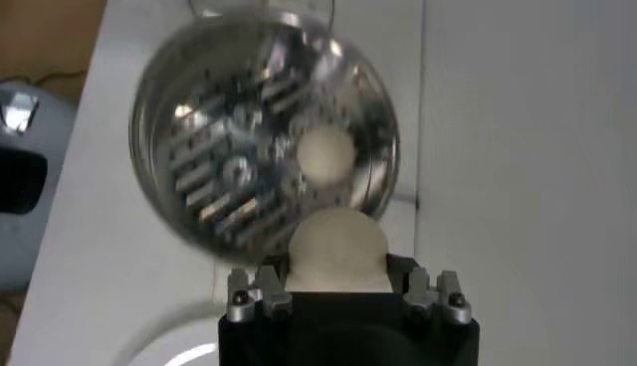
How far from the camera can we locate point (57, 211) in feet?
1.526

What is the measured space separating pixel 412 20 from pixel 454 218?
44.7 cm

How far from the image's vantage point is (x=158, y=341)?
448mm

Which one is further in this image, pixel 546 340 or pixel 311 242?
pixel 546 340

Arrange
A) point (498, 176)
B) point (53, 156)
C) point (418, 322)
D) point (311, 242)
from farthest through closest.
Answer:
1. point (53, 156)
2. point (498, 176)
3. point (311, 242)
4. point (418, 322)

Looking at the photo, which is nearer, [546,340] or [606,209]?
[606,209]

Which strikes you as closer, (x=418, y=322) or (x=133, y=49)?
(x=418, y=322)

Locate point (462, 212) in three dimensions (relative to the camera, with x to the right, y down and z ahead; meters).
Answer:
(0.222, 0.044, 0.514)

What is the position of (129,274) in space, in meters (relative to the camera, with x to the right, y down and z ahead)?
(-0.283, 0.132, 0.476)

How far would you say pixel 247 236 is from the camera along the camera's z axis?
1.286 feet

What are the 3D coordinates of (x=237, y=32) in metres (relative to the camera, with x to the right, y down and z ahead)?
(-0.102, -0.184, 0.392)

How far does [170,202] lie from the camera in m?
0.364

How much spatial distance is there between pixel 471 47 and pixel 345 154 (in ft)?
1.129

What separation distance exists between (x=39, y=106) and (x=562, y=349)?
1.266 metres

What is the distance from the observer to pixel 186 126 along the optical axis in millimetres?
394

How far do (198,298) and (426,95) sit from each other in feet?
1.859

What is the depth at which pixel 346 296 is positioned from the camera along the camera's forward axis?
0.535ft

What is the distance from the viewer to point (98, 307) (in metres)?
0.458

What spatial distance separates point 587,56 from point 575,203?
16.7 cm

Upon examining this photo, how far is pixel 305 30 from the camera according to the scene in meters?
0.399

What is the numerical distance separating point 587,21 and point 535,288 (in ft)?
1.025

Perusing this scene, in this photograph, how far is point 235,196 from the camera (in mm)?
396

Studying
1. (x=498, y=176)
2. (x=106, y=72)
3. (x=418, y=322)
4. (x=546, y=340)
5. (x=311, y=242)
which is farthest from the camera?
(x=106, y=72)
